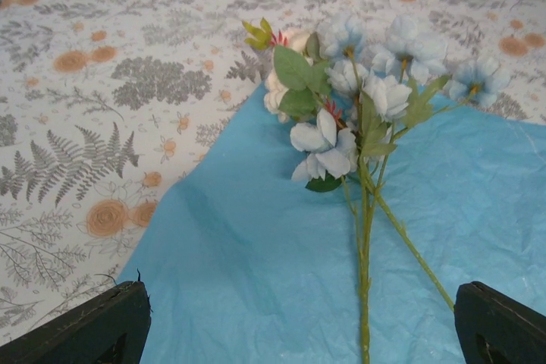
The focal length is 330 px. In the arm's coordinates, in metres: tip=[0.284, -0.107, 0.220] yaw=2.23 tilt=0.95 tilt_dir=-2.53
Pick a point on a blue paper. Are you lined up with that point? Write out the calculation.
Blue paper: at (500, 192)
Spot straight below the gripper: (289, 342)
Offset right in the image ~ 0.228 m
Offset up in the image ~ 0.145 m
Image right, in the arm's axes = (cos(yaw), sin(yaw)) = (cos(2.23), sin(2.23)) = (-0.612, 0.790)
Image up, in the arm's axes = (-sin(yaw), cos(yaw)) = (-0.790, -0.612)
Move = offset right * image right + offset up * image up = 0.228 * (-0.612, 0.790) + 0.145 * (-0.790, -0.612) = (-0.254, 0.091) m
New position = tip + move = (0.284, -0.107) + (-0.254, 0.091) = (0.030, -0.016) m
Length of the move = sqrt((-0.254)**2 + 0.091**2) = 0.270 m
Lined up (within 0.02 m)? 0.270 >= 0.02, so no
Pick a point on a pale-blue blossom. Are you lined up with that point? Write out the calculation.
Pale-blue blossom: at (479, 80)
Spot straight below the gripper: (289, 342)
Offset right in the image ~ 0.218 m
Offset up in the image ~ 0.270 m
Image right, in the arm's axes = (cos(yaw), sin(yaw)) = (cos(2.23), sin(2.23)) = (-0.612, 0.790)
Image up, in the arm's axes = (-sin(yaw), cos(yaw)) = (-0.790, -0.612)
Move = offset right * image right + offset up * image up = 0.218 * (-0.612, 0.790) + 0.270 * (-0.790, -0.612) = (-0.347, 0.007) m
New position = tip + move = (0.284, -0.107) + (-0.347, 0.007) = (-0.063, -0.100) m
Length of the move = sqrt((-0.347)**2 + 0.007**2) = 0.347 m
Lined up (within 0.02 m)? 0.347 >= 0.02, so no
